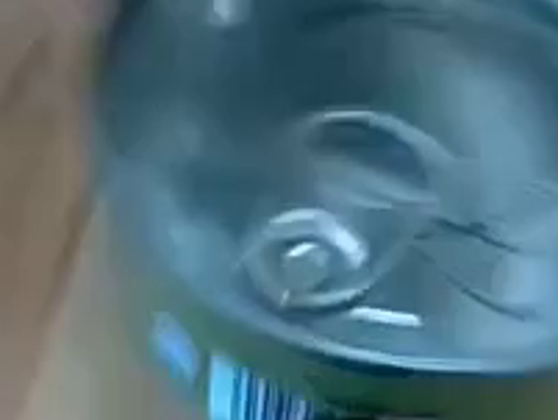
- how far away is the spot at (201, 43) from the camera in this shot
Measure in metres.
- Around 0.125 m
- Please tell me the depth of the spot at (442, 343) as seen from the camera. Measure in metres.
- Around 0.107 m
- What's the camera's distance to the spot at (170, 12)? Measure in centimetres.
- Around 12.5 cm
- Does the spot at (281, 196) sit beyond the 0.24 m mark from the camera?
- Nope
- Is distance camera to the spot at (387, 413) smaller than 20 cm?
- Yep
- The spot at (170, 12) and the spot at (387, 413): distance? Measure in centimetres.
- Around 6.0 cm
